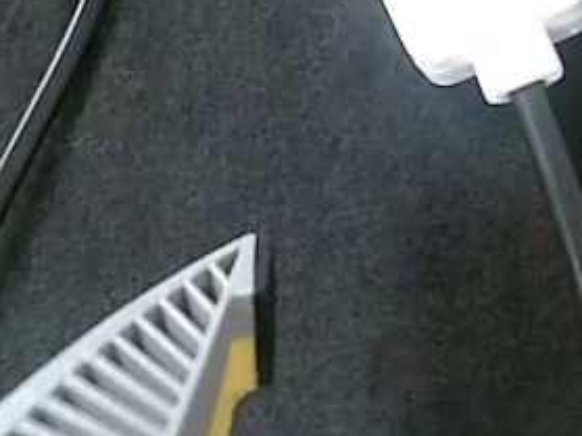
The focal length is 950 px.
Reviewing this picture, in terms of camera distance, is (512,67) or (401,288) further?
(401,288)

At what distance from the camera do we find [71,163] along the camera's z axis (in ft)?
0.582

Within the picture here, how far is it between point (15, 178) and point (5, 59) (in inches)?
0.97

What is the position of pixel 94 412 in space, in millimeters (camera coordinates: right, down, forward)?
(-19, 19, 98)

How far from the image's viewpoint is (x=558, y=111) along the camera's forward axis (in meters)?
0.150

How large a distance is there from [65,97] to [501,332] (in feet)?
0.297

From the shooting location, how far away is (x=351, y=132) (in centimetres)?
16.1

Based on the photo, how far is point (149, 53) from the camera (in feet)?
0.573

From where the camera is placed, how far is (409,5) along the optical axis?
138mm

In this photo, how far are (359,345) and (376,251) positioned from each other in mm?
15

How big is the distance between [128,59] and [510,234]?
7.7 centimetres

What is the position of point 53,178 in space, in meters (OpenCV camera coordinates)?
(-0.044, -0.007, 0.178)

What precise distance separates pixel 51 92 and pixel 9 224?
0.084 feet

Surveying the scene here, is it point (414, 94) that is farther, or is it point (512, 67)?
point (414, 94)

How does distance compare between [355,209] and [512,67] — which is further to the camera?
[355,209]

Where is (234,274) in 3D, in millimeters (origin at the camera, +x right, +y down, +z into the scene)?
(-7, 7, 118)

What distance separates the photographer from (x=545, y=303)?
0.485ft

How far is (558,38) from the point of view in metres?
0.139

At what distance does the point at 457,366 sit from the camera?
0.151 meters

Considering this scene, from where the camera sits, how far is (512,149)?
15.2 cm
